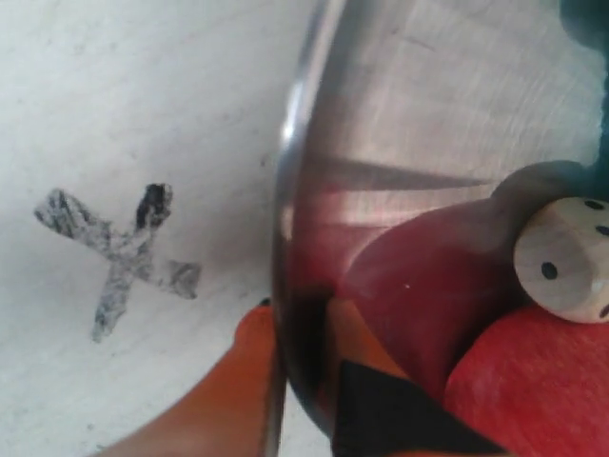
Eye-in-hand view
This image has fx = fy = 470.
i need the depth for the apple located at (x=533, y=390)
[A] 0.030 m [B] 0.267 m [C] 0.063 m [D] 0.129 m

[D] 0.129 m

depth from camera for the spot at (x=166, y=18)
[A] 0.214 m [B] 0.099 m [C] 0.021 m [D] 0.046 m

[B] 0.099 m

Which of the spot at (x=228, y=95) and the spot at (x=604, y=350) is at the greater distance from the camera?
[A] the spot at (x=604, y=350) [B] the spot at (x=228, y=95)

[A] the spot at (x=604, y=350)

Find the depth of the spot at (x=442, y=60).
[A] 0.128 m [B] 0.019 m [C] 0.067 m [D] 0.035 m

[A] 0.128 m

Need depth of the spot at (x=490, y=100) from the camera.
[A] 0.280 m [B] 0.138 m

[B] 0.138 m

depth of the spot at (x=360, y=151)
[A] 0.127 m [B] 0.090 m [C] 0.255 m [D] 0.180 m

[A] 0.127 m

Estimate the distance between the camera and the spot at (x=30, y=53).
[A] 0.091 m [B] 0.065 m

[A] 0.091 m

